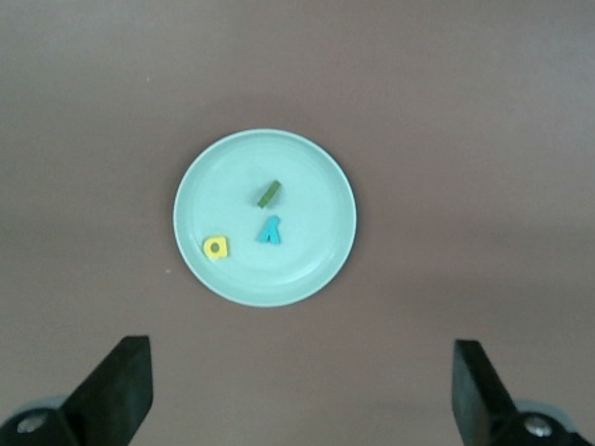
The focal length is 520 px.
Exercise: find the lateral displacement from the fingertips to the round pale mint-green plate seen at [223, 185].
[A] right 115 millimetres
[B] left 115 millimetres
B
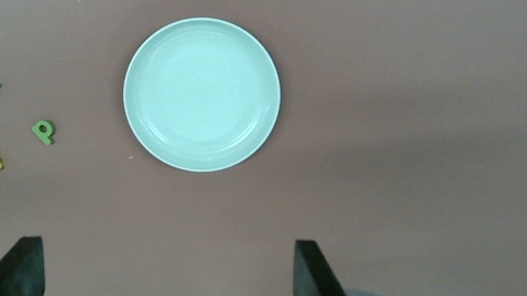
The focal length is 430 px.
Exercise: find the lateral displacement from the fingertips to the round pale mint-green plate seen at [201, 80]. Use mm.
Right 16 millimetres
